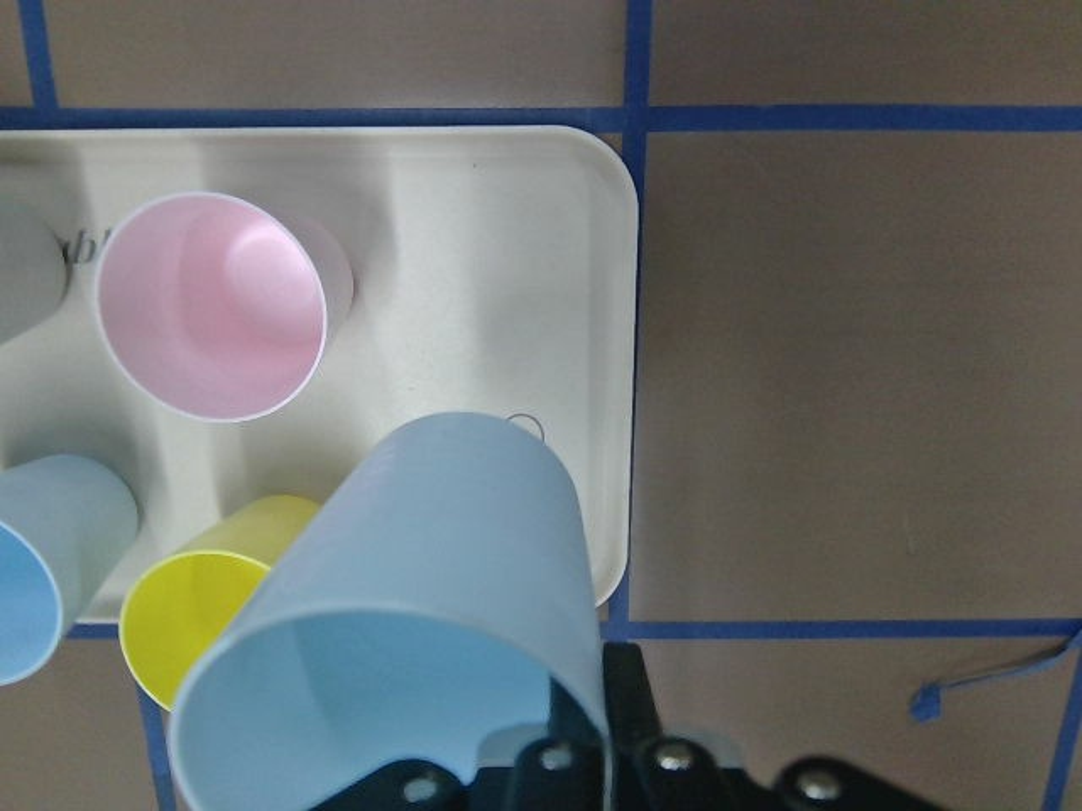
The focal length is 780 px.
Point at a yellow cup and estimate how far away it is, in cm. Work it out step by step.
Pixel: (195, 615)
Edge pixels: (133, 673), (261, 499)
Span in pixels = sqrt((261 - 133)**2 + (673 - 499)**2) = 216 px
Physical span ~ 8.5 cm
Distance = focal length * physical span / span in pixels = 780 * 8.5 / 216 = 30.7 cm
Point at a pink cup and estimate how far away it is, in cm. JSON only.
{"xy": [212, 304], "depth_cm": 31.5}
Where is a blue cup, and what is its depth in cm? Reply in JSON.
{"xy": [423, 576], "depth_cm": 12.2}
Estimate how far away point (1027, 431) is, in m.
0.359
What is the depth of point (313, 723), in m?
0.153
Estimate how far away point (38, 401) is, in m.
0.353
